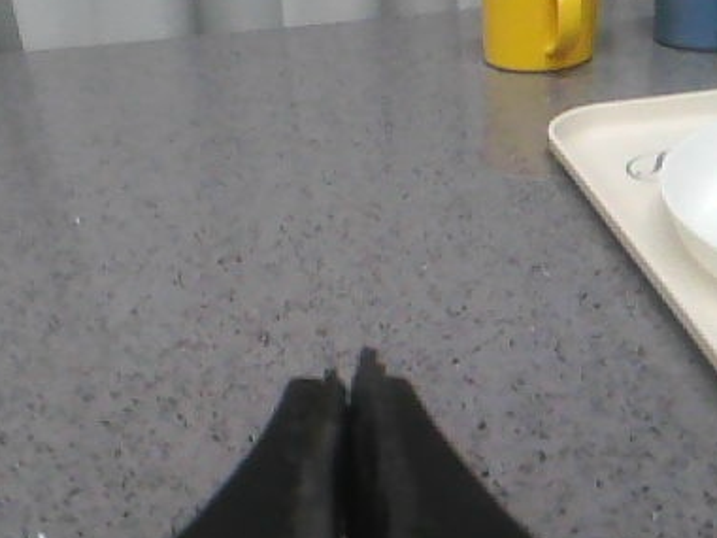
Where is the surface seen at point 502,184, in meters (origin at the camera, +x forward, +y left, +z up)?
(0.417, -0.065, 0.038)

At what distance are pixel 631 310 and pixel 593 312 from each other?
1.3 cm

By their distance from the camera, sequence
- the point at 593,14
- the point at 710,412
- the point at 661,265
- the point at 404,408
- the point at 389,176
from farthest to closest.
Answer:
the point at 593,14 > the point at 389,176 > the point at 661,265 > the point at 710,412 > the point at 404,408

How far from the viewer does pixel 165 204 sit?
42.7 cm

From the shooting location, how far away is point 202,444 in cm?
27.1

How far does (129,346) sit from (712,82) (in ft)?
1.192

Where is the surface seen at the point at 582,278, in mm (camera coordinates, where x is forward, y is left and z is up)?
(338, -81, -3)

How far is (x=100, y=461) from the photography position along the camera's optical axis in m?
0.269

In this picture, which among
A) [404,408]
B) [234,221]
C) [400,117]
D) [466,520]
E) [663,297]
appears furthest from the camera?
[400,117]

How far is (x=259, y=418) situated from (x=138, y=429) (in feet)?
0.119

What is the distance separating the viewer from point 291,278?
355 mm

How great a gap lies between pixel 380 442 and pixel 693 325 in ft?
0.687

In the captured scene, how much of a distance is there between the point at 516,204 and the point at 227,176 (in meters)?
0.144

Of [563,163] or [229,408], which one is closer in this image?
[229,408]

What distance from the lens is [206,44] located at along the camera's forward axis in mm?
686

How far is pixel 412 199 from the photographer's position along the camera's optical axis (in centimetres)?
41.0

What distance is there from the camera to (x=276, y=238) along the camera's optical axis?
0.385 metres

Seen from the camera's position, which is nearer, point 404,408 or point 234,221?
point 404,408

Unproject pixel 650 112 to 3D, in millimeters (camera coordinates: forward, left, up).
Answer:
(457, -144, 78)

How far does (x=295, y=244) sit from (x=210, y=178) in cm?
9.2

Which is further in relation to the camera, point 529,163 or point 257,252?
point 529,163

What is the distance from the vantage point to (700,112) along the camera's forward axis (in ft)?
1.507

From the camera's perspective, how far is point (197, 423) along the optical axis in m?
0.280
